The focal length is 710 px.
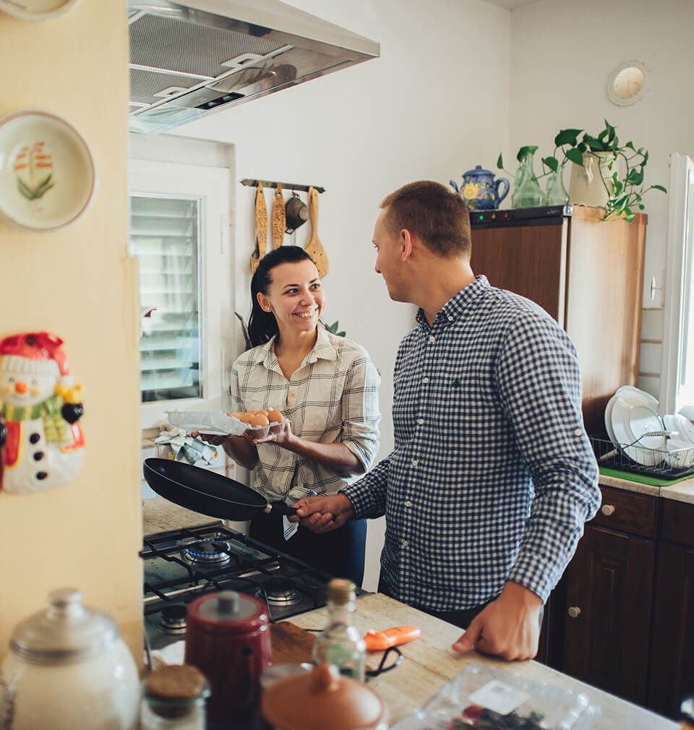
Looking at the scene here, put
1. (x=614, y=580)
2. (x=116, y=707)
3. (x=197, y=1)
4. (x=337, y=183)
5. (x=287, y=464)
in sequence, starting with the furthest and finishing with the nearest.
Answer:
(x=337, y=183) > (x=614, y=580) > (x=287, y=464) > (x=197, y=1) > (x=116, y=707)

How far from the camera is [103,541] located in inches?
37.1

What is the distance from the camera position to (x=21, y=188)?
0.84 meters

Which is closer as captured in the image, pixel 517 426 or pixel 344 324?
pixel 517 426

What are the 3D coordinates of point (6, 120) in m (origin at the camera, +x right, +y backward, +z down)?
(-0.40, -0.82, -0.28)

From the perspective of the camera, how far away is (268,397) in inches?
85.3

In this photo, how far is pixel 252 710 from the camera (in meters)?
0.85

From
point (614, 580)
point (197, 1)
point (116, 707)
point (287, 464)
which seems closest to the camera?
point (116, 707)

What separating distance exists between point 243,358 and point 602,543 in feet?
4.73

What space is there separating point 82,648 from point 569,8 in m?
3.62

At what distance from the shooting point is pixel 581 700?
39.0 inches

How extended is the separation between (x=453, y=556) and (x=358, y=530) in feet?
1.89

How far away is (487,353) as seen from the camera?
4.69ft

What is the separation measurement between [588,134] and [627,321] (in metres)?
0.85

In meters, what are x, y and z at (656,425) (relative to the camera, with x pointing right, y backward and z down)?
(1.26, -2.88, 0.25)

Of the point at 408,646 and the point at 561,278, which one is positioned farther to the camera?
the point at 561,278

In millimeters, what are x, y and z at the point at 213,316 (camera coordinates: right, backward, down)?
(-517, -2740, -189)

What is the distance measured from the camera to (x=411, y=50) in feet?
10.6

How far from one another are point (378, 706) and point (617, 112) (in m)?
3.19

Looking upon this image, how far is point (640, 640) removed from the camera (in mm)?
2445

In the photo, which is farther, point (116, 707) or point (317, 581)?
point (317, 581)

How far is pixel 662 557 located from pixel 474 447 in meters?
1.32

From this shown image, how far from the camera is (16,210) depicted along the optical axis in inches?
32.8
